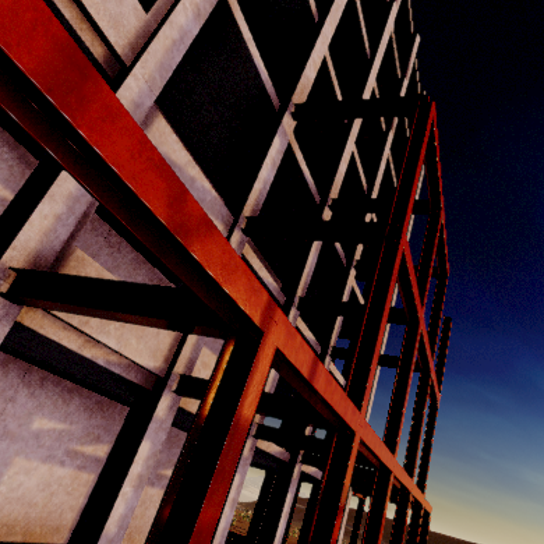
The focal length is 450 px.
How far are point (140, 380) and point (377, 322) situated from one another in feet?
15.3

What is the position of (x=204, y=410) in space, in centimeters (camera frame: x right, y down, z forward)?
(-58, 125, 407)

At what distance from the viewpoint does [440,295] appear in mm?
16618

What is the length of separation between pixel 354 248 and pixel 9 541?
14499mm

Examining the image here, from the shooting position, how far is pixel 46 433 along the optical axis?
1166 centimetres

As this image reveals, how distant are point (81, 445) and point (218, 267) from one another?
11.3 meters

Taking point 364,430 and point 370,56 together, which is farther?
point 370,56

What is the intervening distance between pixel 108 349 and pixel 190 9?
21.1 feet

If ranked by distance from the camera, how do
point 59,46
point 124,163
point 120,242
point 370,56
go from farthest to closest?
point 370,56 → point 120,242 → point 124,163 → point 59,46

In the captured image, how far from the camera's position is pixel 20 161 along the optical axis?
34.8 ft

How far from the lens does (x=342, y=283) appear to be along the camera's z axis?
18.2 m

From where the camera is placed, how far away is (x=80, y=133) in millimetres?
2352

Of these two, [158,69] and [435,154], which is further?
[435,154]

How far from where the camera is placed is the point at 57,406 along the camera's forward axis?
38.9 feet

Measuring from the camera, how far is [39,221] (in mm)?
6500

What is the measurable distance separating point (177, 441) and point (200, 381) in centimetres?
819

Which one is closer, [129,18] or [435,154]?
[129,18]

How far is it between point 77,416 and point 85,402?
393mm

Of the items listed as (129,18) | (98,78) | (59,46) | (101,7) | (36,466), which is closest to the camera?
(59,46)

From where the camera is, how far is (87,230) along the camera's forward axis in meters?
12.2

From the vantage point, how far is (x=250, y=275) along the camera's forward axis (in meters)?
3.87

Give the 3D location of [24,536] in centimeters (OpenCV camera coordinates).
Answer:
(-588, 641, 1135)

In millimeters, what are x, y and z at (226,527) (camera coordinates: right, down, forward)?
(-1092, 6560, 11428)
